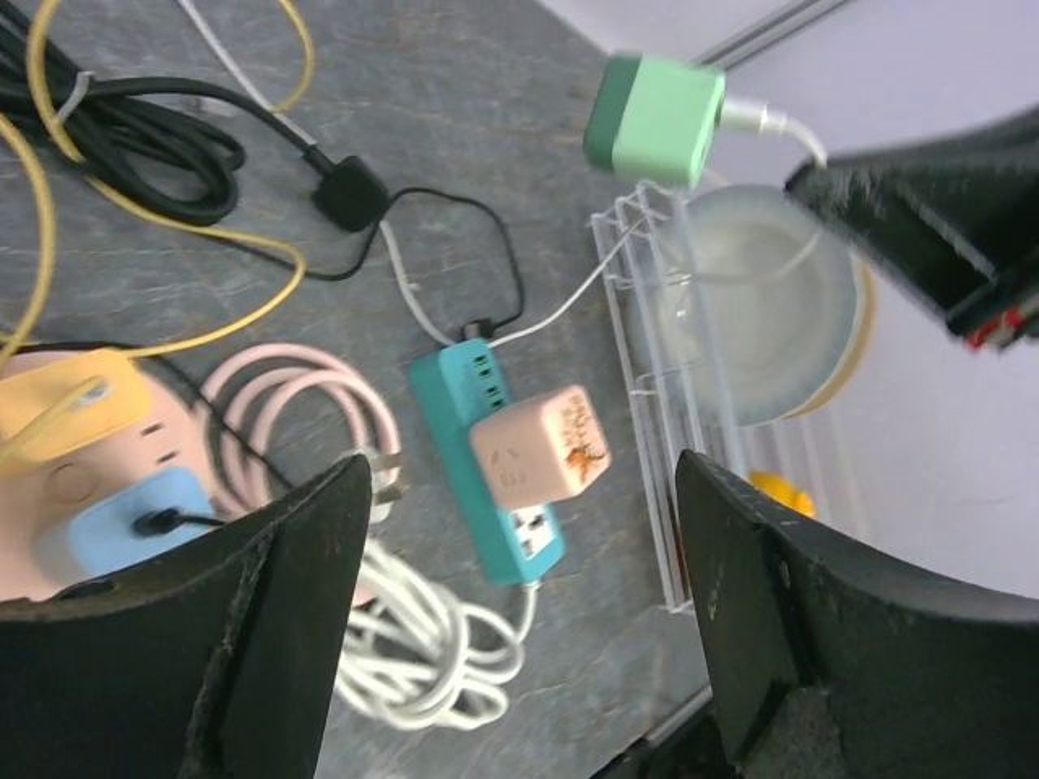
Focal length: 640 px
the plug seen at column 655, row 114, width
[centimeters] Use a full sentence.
A grasp on the plug seen at column 655, row 114 requires a jaw opening of about 4.6 centimeters.
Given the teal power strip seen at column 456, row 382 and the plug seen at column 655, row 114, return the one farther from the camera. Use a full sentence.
Of the two, the teal power strip seen at column 456, row 382 and the plug seen at column 655, row 114, the farther is the teal power strip.
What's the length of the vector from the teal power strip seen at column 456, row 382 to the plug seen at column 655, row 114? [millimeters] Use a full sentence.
Going straight from the teal power strip seen at column 456, row 382 to the plug seen at column 655, row 114 covers 204 millimeters.
